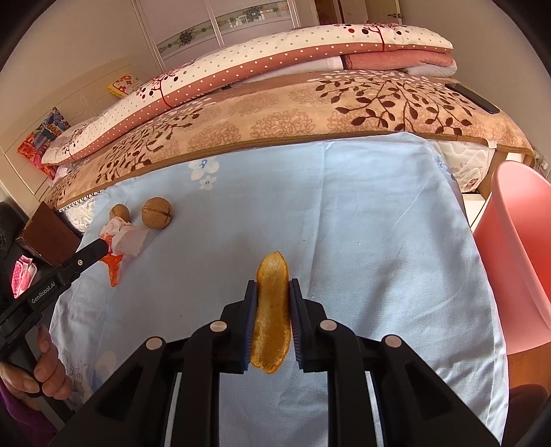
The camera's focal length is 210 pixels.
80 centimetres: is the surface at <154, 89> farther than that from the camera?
No.

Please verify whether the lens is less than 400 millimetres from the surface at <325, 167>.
Yes.

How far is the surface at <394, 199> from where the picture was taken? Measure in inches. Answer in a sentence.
The distance between the lens and the surface at <394, 199> is 6.6 inches.

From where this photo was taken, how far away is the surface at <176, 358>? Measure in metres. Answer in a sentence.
The surface at <176, 358> is at a depth of 0.064 metres.

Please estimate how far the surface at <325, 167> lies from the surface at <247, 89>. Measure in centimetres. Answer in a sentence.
The real-world distance between the surface at <325, 167> and the surface at <247, 89> is approximately 36.8 centimetres.

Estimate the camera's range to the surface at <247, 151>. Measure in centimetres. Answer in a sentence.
Relative to the camera, the surface at <247, 151> sits at a depth of 23.3 centimetres.

